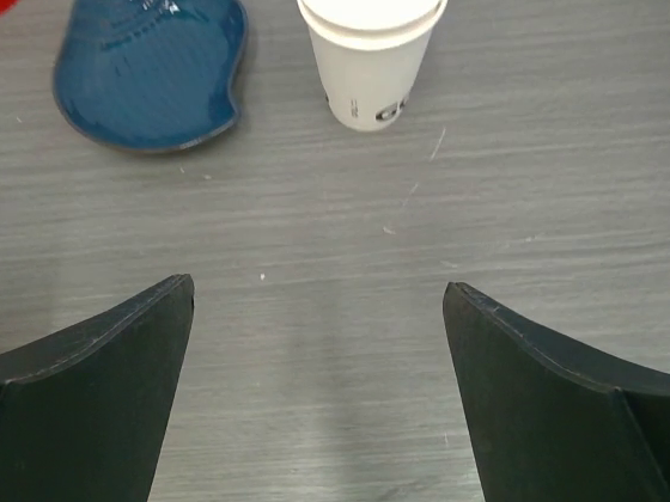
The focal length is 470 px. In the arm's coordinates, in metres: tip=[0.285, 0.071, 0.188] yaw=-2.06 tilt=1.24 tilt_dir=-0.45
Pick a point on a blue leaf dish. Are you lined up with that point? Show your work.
Blue leaf dish: pixel (151, 53)
Where the gripper would land if it went straight down: (343, 359)
Gap right in the picture ≈ -0.153 m
Gap up in the picture ≈ 0.238 m
Picture right, in the arm's axes = (cos(yaw), sin(yaw)) = (cos(-2.06), sin(-2.06)) = (-0.470, -0.883)
Picture up, in the arm's axes = (-sin(yaw), cos(yaw)) = (0.883, -0.470)
Move = gap right × picture right + gap up × picture up = -0.153 × (-0.470, -0.883) + 0.238 × (0.883, -0.470) = (0.282, 0.023) m
New position = tip + move = (0.285, 0.071) + (0.282, 0.023) = (0.567, 0.094) m
Distance to move = √(0.282² + 0.023²) = 0.283 m
Lined up (within 0.02 m)? 0.283 ≥ 0.02, so no
